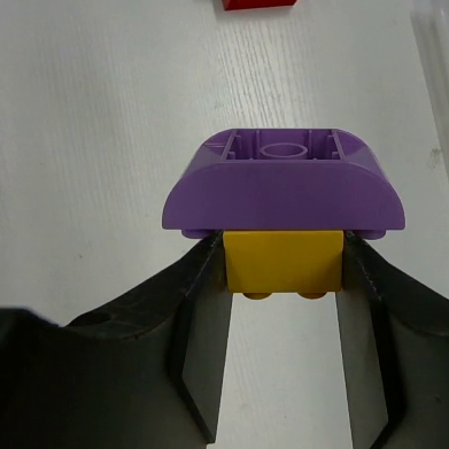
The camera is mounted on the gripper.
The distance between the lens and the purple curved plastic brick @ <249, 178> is 112 mm.
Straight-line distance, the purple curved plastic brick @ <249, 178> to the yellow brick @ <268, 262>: 24 mm.
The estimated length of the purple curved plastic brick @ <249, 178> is 54 mm.
